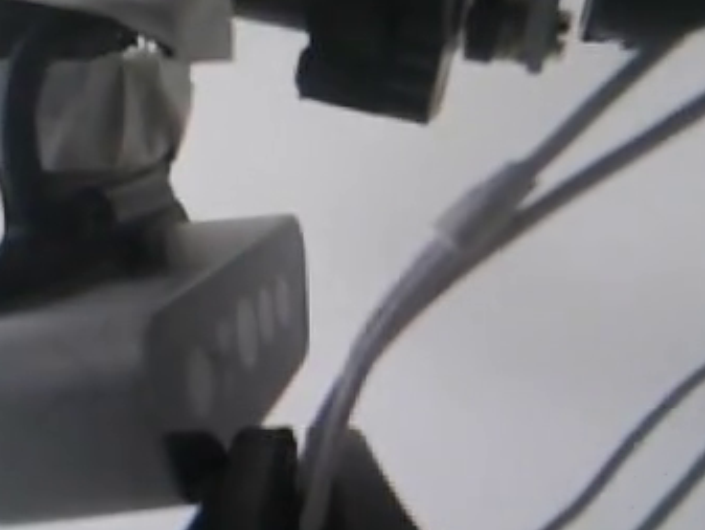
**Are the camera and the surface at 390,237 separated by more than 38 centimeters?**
Yes

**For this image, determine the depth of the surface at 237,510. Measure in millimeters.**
About 94 millimeters

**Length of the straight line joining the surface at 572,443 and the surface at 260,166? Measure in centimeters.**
About 24.3 centimeters

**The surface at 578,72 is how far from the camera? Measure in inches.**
About 23.4 inches

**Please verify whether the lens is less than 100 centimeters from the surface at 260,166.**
Yes

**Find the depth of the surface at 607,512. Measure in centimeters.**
About 54.6 centimeters

